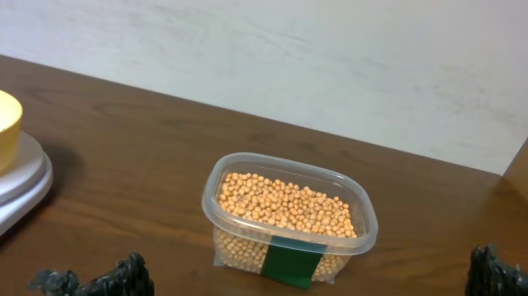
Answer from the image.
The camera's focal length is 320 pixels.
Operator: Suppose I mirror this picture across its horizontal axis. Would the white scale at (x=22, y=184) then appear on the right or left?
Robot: left
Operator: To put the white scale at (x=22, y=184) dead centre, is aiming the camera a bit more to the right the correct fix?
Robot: no
